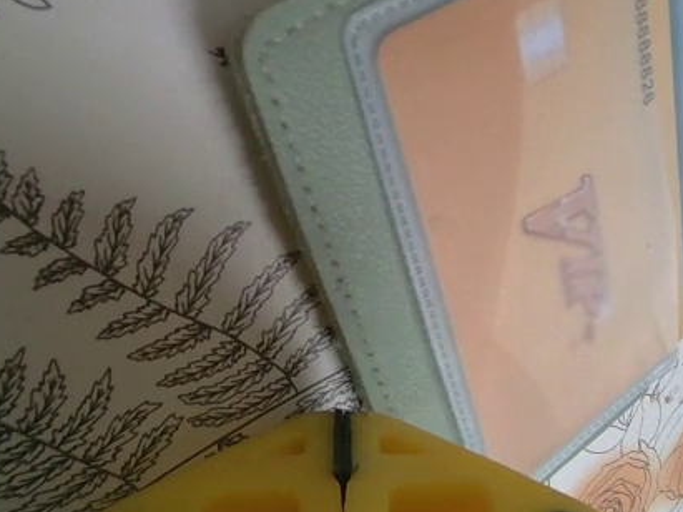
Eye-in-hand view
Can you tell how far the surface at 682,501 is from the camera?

Around 7.5 in.

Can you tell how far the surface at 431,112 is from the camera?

Around 3.3 in.

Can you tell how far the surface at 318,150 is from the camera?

Around 3.1 in.

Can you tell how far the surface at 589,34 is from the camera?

Around 3.7 in.

